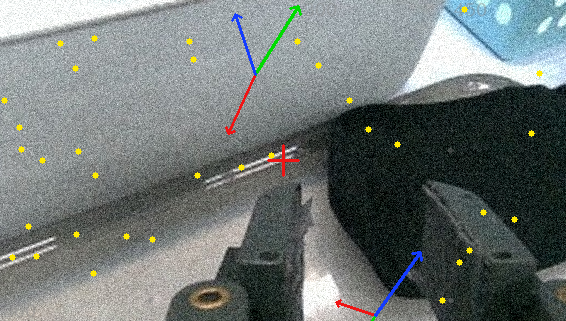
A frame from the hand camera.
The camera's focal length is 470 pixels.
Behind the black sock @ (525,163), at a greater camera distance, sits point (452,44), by 0.059 metres.
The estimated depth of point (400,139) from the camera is 0.185 metres.
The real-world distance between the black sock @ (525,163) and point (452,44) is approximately 0.085 metres.
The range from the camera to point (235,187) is 0.174 metres.
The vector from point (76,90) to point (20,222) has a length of 0.055 metres.
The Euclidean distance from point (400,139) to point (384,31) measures 0.043 metres.
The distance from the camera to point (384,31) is 0.165 metres.
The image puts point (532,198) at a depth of 0.172 metres.
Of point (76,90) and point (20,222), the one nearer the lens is point (76,90).
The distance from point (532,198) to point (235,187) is 0.113 metres.
